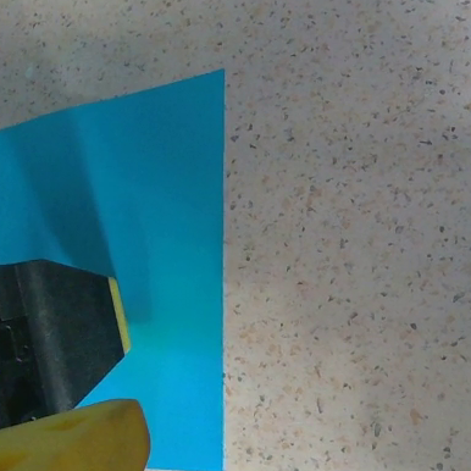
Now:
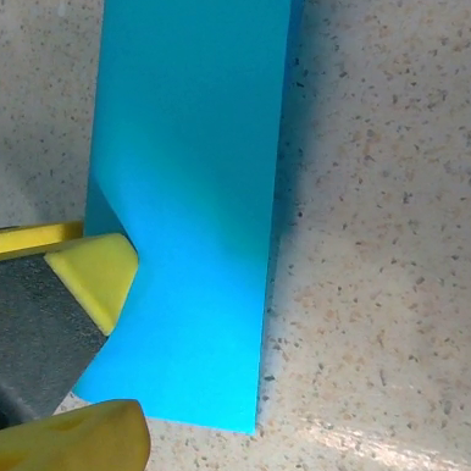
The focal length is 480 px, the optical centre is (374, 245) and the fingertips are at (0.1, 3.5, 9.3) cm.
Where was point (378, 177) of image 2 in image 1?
[319, 226]
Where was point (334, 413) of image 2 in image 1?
[273, 443]
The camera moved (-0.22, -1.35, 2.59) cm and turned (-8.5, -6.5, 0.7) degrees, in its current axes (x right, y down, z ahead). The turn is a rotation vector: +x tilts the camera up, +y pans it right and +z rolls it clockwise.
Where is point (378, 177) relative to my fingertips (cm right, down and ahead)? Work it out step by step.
Match in image 1: (319, 226)
Lens distortion: small
Without the rotation = (319, 226) rotated by (8.5, 6.5, -0.7) degrees = (373, 154)
Disparity in y = 154 - 177 = -23 px
Pixels from centre = 154 - 245 = -91 px
Depth = (focal length · move down - pixels from centre · move ahead) / disparity = (480 · (-1.35) - (-91) · 2.59) / (-23) = (-648 - (-235.69)) / (-23) = -412.31 / (-23) = 17.9 cm
Right of the camera = (x - centre x) · depth / focal length = (378 - 374) · 17.9 / 480 = 0.1 cm
Down from the camera = (y - centre y) · depth / focal length = (177 - 245) · 17.9 / 480 = -2.5 cm
From the fingertips = (right, down, depth) - fingertips = (0.1, -2.5, 17.9) - (0.1, 3.5, 9.3) = (0.0, -6.0, 8.6) cm
Between the fingers? no
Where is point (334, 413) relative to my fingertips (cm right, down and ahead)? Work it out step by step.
Match in image 1: (273, 443)
Lens distortion: small
Without the rotation = (273, 443) rotated by (8.5, 6.5, -0.7) degrees = (334, 362)
Disparity in y = 362 - 413 = -51 px
Pixels from centre = 362 - 245 = 117 px
Depth = (focal length · move down - pixels from centre · move ahead) / disparity = (480 · (-1.35) - 117 · 2.59) / (-51) = (-648 - 303.03) / (-51) = -951.03 / (-51) = 18.6 cm
Right of the camera = (x - centre x) · depth / focal length = (334 - 374) · 18.6 / 480 = -1.6 cm
Down from the camera = (y - centre y) · depth / focal length = (413 - 245) · 18.6 / 480 = 6.5 cm
From the fingertips = (right, down, depth) - fingertips = (-1.6, 6.5, 18.6) - (0.1, 3.5, 9.3) = (-1.7, 3.0, 9.3) cm
Between the fingers? no
